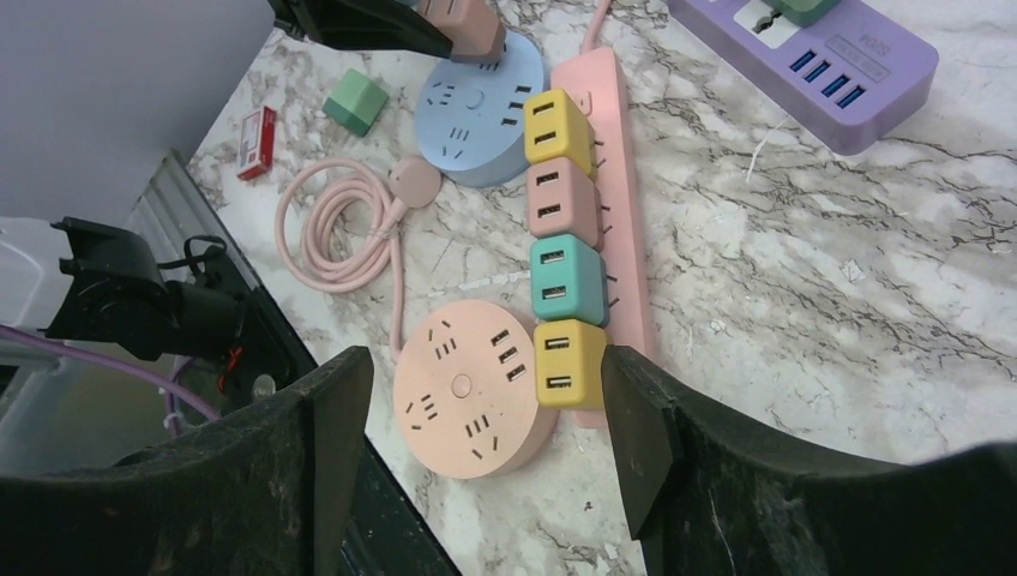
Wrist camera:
[request] Looking at this photo, what's the depth of the teal cube plug at (357,99) in inches? Return JSON.
[reply] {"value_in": 17.1}
[request] the teal cube plug at (357,99), width
Measure in inches. Return JSON.
[reply] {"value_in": 1.6}
[request] Distance of the purple power strip at (846,71) from the lens in inches? Return JSON.
[reply] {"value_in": 9.7}
